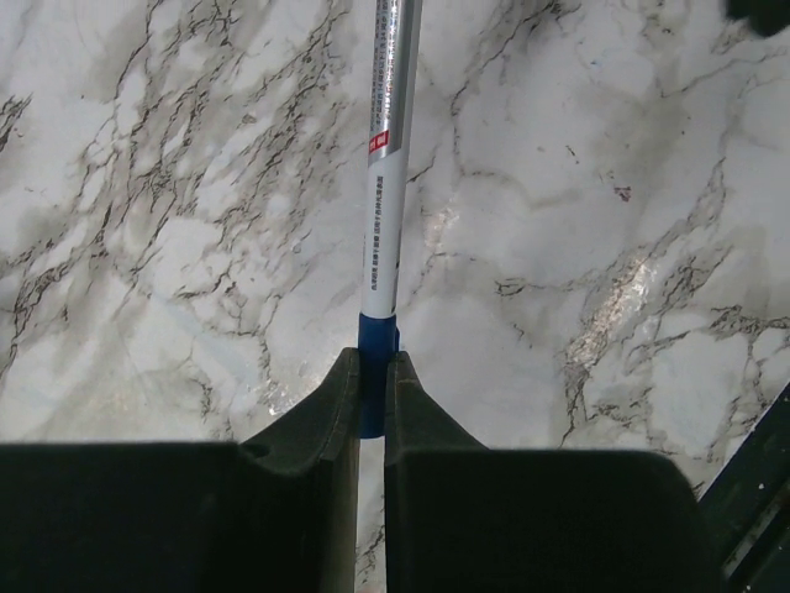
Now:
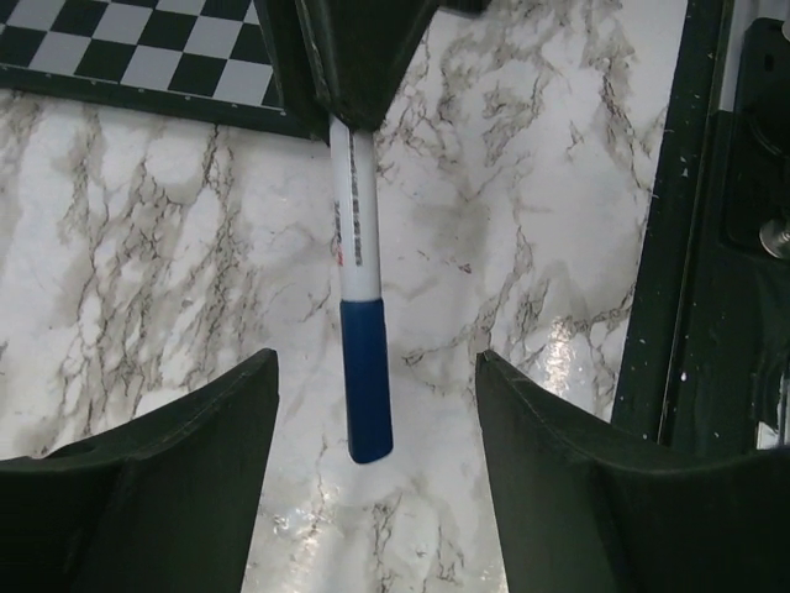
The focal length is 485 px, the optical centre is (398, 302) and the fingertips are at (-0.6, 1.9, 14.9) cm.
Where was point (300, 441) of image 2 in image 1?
[336, 338]
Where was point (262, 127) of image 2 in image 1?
out of view
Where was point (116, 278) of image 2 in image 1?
[171, 57]
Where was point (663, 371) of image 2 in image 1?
out of view
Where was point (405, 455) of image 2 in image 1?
[456, 401]
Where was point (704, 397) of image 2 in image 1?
out of view
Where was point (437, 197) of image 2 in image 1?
[623, 77]
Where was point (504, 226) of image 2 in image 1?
[700, 151]
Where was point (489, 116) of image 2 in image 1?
out of view
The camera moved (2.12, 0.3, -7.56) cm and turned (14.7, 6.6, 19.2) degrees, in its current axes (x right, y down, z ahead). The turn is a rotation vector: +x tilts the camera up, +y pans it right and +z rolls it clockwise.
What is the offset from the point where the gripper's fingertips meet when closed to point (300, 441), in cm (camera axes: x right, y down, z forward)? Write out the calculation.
In image 1: (336, 338)
Lens distortion: small
Corrected for the turn = (336, 338) rotated by (-14.7, -6.6, -19.2) degrees = (312, 499)
Shift in y = 499 - 441 = 58 px
Pixels from centre = 499 - 302 = 197 px
Depth = (focal length * move down - pixels from centre * move ahead) / shift = (485 * 0.3 - 197 * (-7.56)) / 58 = (145.5 - (-1489.32)) / 58 = 1634.82 / 58 = 28.2 cm
Right of the camera = (x - centre x) * depth / focal length = (300 - 398) * 28.2 / 485 = -5.7 cm
Down from the camera = (y - centre y) * depth / focal length = (441 - 302) * 28.2 / 485 = 8.1 cm
Offset = (right, down, depth) - fingertips = (-5.7, 8.1, 28.2) - (-0.6, 1.9, 14.9) = (-5.1, 6.2, 13.3) cm
Between the fingers? no
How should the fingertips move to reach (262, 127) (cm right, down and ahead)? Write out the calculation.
In image 1: out of view, so can't triangulate
Estimated depth ~ 34.5 cm
Right of the camera = (x - centre x) * depth / focal length = (262 - 398) * 34.5 / 485 = -9.7 cm
Down from the camera = (y - centre y) * depth / focal length = (127 - 302) * 34.5 / 485 = -12.4 cm
Offset = (right, down, depth) - fingertips = (-9.7, -12.4, 34.5) - (-0.6, 1.9, 14.9) = (-9.1, -14.3, 19.6) cm
Between the fingers? no
